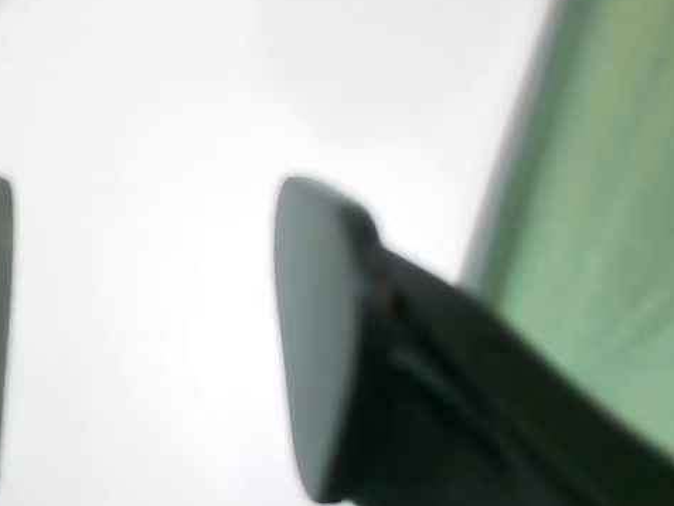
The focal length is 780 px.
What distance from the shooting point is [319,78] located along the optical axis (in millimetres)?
216

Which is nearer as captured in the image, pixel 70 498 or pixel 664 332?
pixel 70 498

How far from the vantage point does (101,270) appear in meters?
0.199

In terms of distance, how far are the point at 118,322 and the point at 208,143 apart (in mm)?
54

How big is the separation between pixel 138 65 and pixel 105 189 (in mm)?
32

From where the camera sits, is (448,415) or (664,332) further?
(664,332)

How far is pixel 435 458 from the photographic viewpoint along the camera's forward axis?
8.2cm

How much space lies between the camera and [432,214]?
24.0 cm

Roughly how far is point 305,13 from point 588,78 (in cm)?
9.0

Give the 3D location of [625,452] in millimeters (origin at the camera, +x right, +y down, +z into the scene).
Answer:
(22, 16, 70)

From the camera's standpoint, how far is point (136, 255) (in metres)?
0.202

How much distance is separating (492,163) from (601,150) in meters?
0.036

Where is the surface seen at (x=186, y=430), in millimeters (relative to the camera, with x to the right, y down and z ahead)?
(-43, 51, 220)

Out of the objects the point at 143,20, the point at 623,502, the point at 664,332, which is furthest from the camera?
the point at 664,332

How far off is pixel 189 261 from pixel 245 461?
2.56 inches

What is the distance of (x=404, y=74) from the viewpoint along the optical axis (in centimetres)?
22.7

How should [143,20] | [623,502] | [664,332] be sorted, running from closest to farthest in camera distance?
[623,502], [143,20], [664,332]

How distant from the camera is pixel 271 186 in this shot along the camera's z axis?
21.6 cm

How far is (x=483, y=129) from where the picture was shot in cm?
24.2

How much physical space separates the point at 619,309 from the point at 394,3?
0.409ft

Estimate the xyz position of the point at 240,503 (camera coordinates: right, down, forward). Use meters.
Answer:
(-0.029, 0.076, 0.233)

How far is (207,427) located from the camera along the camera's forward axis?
22.3 centimetres

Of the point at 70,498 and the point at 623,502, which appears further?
the point at 70,498
